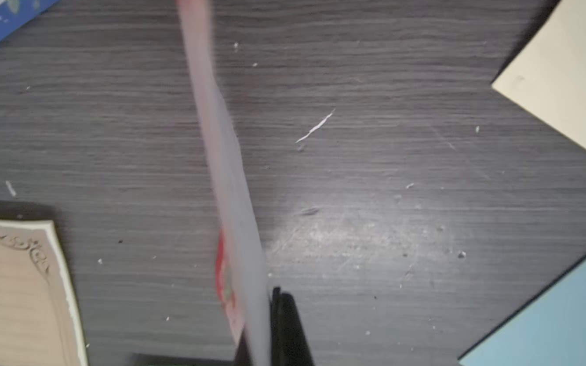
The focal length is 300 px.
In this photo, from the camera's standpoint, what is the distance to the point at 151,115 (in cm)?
14.4

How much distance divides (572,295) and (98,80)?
284 millimetres

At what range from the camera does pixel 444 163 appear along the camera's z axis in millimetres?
160

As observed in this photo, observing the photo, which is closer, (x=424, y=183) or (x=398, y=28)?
(x=398, y=28)

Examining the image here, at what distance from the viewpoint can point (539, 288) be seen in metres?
0.192

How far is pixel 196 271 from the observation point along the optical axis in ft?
0.602

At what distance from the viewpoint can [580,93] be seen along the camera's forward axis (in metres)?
0.145

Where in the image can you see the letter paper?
(225, 147)

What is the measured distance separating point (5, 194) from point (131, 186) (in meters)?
0.076

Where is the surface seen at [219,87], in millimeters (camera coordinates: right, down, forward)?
(-37, -45, 139)

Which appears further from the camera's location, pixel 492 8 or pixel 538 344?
pixel 538 344

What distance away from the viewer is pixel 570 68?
0.458 feet

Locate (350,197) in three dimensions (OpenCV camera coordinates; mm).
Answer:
(31, 7, 166)

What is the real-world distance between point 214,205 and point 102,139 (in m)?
0.069

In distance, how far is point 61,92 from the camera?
0.450 feet

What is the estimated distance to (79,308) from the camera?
0.193 m

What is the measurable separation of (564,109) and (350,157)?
3.95 inches

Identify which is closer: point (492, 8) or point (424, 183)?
point (492, 8)
